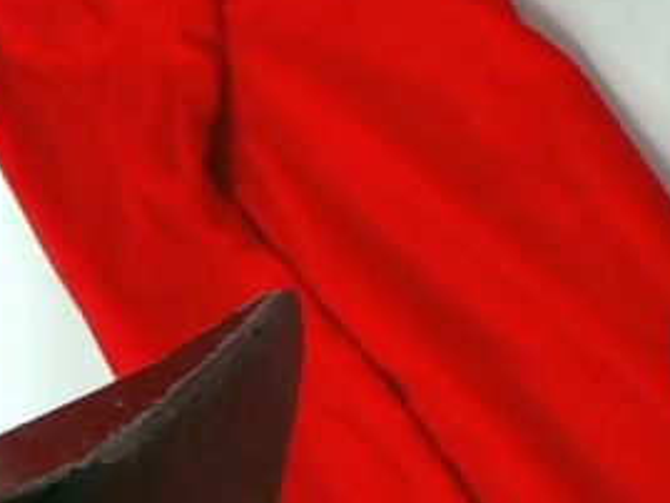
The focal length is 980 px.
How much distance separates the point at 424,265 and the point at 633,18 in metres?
0.104

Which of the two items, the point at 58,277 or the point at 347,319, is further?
the point at 58,277

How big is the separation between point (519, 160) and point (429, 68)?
42 mm

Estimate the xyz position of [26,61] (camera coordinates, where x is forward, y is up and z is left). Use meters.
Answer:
(0.411, 0.079, 0.125)

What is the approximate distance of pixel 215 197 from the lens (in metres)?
0.361

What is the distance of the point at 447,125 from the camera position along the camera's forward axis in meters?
0.295

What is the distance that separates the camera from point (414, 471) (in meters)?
0.325

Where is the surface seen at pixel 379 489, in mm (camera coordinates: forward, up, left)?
(338, -82, -16)

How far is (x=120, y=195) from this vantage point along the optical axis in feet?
1.278

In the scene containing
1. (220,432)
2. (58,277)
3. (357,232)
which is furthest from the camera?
(58,277)

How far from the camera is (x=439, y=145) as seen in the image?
11.74 inches

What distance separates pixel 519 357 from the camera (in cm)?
29.5

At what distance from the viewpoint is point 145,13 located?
0.362 metres

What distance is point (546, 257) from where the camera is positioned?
11.09 inches

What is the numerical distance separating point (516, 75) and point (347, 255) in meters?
0.090

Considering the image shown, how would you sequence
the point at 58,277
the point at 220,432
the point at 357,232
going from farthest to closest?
the point at 58,277 → the point at 357,232 → the point at 220,432

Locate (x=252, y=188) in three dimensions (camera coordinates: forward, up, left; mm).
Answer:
(352, 23, 28)

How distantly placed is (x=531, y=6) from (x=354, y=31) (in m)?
0.063

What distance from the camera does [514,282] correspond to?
0.954ft

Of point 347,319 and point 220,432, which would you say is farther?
point 347,319

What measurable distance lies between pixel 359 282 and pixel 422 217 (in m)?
0.035

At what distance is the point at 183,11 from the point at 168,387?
0.880 feet
